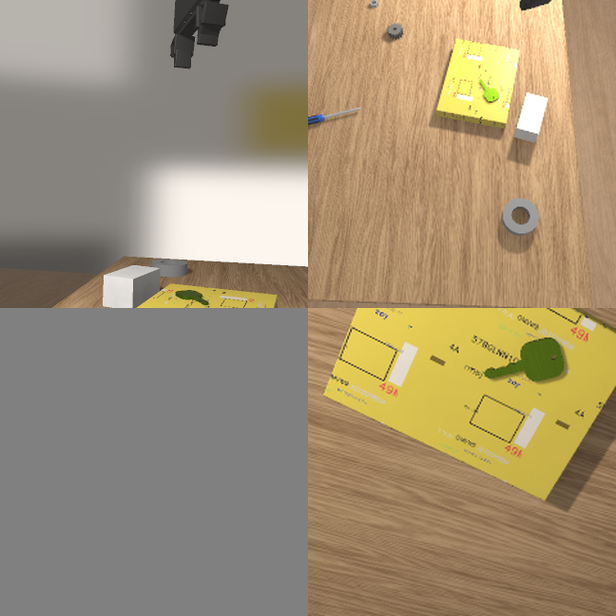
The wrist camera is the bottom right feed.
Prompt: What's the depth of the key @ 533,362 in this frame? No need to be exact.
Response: roughly 40 cm

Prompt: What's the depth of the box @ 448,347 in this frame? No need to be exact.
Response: roughly 41 cm

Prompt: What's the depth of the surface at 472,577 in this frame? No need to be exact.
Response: roughly 52 cm

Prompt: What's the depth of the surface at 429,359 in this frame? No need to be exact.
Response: roughly 41 cm

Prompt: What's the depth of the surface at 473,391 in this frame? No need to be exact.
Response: roughly 42 cm

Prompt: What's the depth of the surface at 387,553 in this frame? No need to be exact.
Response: roughly 52 cm

